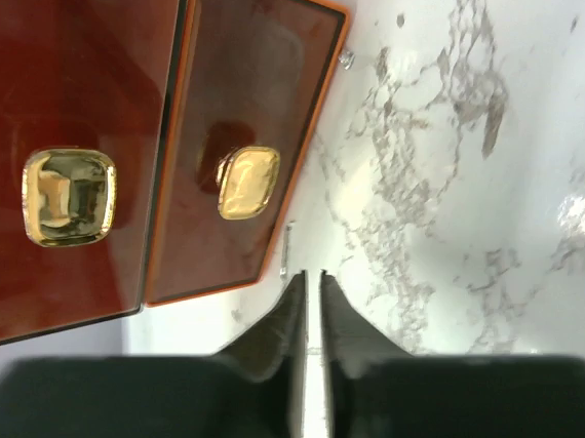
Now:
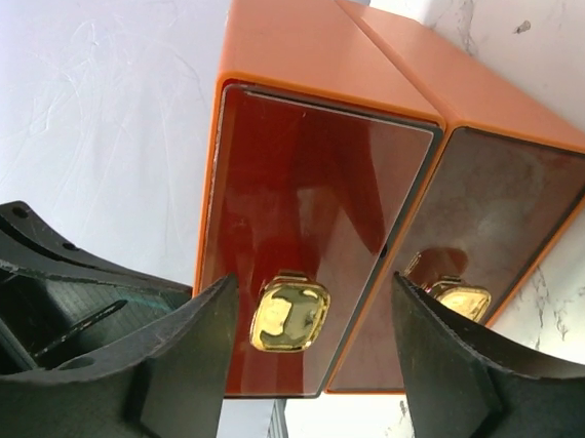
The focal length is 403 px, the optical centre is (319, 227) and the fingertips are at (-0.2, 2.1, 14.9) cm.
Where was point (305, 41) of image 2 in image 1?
out of view
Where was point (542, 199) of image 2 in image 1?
[305, 69]
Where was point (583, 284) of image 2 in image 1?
[347, 129]
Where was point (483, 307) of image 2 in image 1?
[275, 168]
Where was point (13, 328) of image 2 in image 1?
out of view
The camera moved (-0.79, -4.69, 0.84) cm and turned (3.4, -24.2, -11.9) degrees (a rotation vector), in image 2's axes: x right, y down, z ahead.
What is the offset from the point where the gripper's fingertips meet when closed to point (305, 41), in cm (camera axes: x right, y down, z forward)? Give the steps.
Same point in image 1: out of view, so can't triangulate
Depth ≈ 15.8 cm
Right of the camera = (x - centre x) × depth / focal length = (305 - 319) × 15.8 / 403 = -0.5 cm
Down from the camera = (y - centre y) × depth / focal length = (41 - 227) × 15.8 / 403 = -7.3 cm
Offset = (right, down, depth) - fingertips = (-0.5, -7.3, 15.8) - (-0.2, 2.1, 14.9) = (-0.3, -9.4, 0.9) cm
Would the fingertips close on that exact spot? no
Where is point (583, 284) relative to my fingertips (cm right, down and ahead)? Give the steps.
Same point in image 1: (347, 129)
Lens distortion: small
With the camera's turn undone = (347, 129) rotated by (-3.4, 24.2, 11.9) degrees = (553, 170)
Disparity in y = 170 - 284 = -114 px
Pixels from centre = 170 - 227 = -57 px
Depth = (focal length × move down - pixels from centre × move ahead) / disparity = (403 × (-4.69) - (-57) × 0.84) / (-114) = (-1890.07 - (-47.88)) / (-114) = -1842.19 / (-114) = 16.2 cm
Right of the camera ≈ 10.8 cm
Down from the camera ≈ 2.3 cm
Offset = (right, down, depth) - fingertips = (10.8, 2.3, 16.2) - (-0.2, 2.1, 14.9) = (11.0, 0.2, 1.3) cm
Would the fingertips close on that exact spot? no
